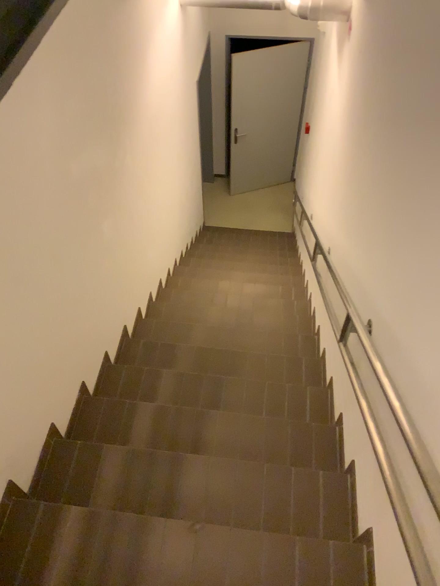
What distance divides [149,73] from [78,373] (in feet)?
6.09

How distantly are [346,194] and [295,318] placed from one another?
110 centimetres

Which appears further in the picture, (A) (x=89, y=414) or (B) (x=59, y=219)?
(A) (x=89, y=414)

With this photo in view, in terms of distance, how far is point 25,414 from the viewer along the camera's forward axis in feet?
5.39

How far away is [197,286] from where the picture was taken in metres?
3.93

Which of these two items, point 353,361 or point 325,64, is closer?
point 353,361

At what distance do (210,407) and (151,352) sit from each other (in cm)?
62

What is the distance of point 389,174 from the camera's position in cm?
170

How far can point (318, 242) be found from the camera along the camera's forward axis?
10.8ft

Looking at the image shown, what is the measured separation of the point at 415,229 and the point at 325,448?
1.11m

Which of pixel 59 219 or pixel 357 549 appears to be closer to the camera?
pixel 357 549

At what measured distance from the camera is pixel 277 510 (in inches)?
68.9

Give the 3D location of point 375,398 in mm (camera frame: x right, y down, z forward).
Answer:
(490, 348, 1516)

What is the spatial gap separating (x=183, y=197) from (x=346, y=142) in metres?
2.16

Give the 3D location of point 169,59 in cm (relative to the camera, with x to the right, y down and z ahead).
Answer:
(-36, -164, 349)

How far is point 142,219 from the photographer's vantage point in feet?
10.1

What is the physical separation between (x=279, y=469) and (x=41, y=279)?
1147mm

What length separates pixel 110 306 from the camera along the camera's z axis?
8.33 ft

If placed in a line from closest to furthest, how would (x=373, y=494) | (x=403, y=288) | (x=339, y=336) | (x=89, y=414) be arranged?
(x=403, y=288) → (x=373, y=494) → (x=89, y=414) → (x=339, y=336)

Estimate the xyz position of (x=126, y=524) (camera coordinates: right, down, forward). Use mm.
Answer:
(-300, 765, 1563)

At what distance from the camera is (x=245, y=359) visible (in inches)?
110

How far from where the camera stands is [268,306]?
3.55 m

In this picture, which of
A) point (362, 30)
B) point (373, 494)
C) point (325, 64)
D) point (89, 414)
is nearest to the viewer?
point (373, 494)
